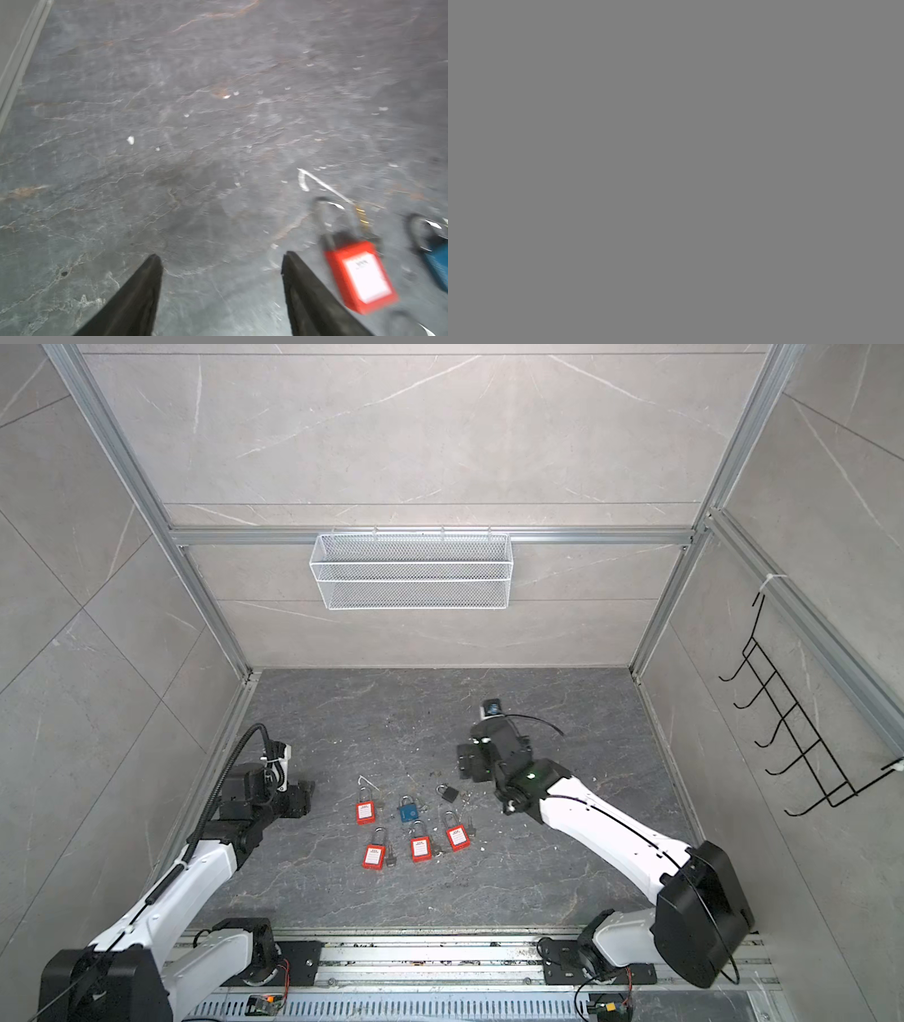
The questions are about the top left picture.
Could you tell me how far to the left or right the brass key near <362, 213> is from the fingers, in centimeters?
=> 16 cm to the right
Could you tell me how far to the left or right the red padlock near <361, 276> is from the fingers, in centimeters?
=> 13 cm to the right
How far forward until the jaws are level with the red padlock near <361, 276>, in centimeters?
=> about 4 cm
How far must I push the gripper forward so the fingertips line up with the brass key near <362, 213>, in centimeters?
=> about 10 cm
